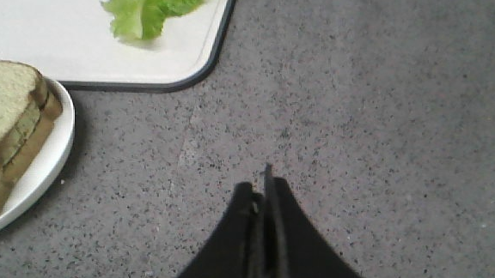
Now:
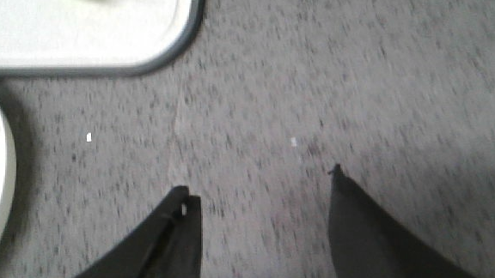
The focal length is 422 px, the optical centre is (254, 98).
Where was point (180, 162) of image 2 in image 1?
[192, 139]
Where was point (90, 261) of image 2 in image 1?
[119, 195]
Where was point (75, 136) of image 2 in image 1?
[118, 123]
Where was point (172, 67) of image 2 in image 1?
[192, 88]
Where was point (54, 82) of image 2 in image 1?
[107, 93]
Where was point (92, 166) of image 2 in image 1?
[128, 140]
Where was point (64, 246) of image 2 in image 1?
[101, 186]
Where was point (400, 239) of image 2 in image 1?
on the gripper
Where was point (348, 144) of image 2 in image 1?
[307, 133]
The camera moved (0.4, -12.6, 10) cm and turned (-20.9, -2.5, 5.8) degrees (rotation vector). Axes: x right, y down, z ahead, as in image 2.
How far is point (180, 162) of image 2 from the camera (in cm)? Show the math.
In image 1: (192, 139)
Lens distortion: small
Corrected for the turn = (192, 139) rotated by (20.9, 2.5, -5.8) degrees = (206, -12)
Parallax in y = -12 - 162 = -174 px
Pixels from centre = -12 - 98 = -110 px
Depth = (focal length × move down - pixels from centre × move ahead) / parallax = (422 × (-12.6) - (-110) × 10) / (-174) = (-5317.2 - (-1100)) / (-174) = -4217.2 / (-174) = 24.2 cm
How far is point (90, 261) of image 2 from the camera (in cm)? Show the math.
In image 1: (119, 195)
Lens distortion: small
Corrected for the turn = (119, 195) rotated by (20.9, 2.5, -5.8) degrees = (144, 51)
Parallax in y = 51 - 261 = -210 px
Pixels from centre = 51 - 98 = -47 px
Depth = (focal length × move down - pixels from centre × move ahead) / parallax = (422 × (-12.6) - (-47) × 10) / (-210) = (-5317.2 - (-470)) / (-210) = -4847.2 / (-210) = 23.1 cm
